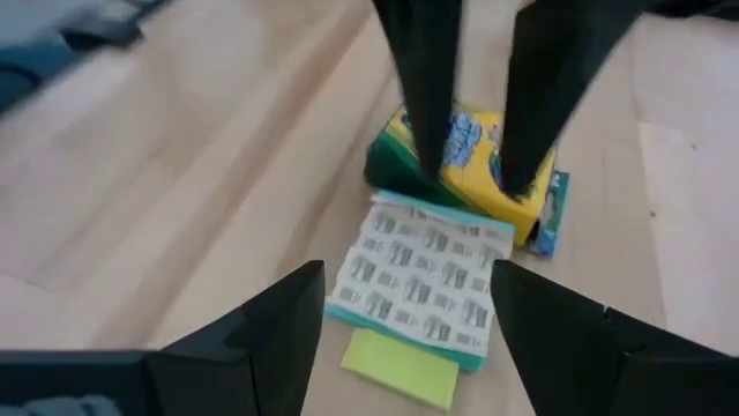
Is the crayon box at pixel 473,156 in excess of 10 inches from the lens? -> Nope
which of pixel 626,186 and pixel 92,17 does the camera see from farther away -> Pixel 92,17
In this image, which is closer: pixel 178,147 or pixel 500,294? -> Pixel 500,294
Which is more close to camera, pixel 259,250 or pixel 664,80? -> Pixel 259,250
